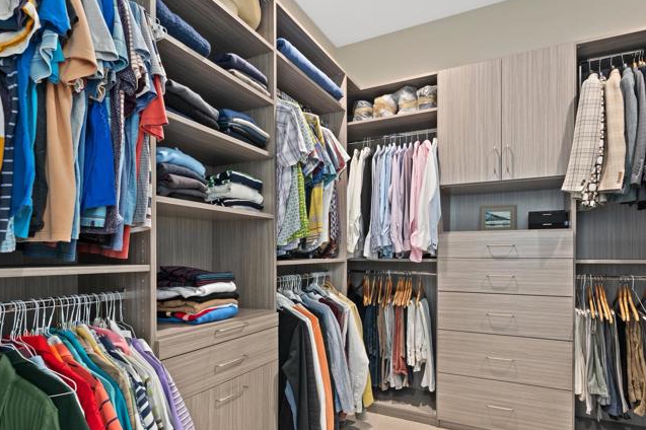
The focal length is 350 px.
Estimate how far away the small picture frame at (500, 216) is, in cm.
233.7
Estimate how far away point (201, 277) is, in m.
1.440
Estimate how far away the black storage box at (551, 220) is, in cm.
223.8
